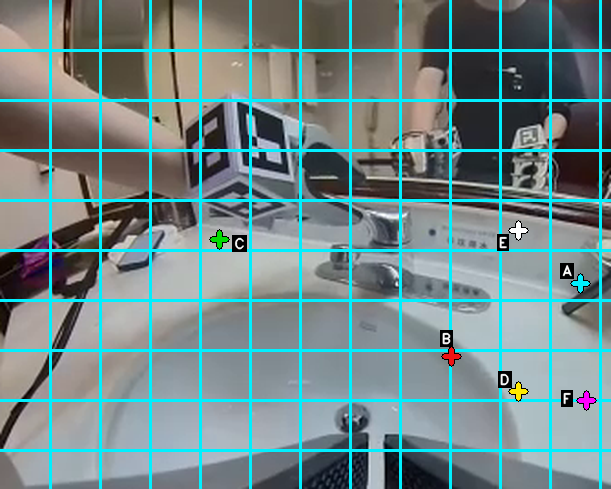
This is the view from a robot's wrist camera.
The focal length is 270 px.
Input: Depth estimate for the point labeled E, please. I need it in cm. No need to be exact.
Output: Approx. 30 cm.
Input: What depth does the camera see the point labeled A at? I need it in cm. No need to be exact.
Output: Approx. 25 cm.
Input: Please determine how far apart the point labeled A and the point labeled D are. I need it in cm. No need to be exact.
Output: Approx. 23 cm.
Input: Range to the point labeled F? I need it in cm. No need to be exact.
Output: Approx. 13 cm.
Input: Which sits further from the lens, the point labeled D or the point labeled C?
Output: The point labeled C.
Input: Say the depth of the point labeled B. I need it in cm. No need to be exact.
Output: Approx. 23 cm.
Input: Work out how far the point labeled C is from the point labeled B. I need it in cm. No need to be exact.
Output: Approx. 63 cm.
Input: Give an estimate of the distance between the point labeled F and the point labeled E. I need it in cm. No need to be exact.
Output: Approx. 24 cm.
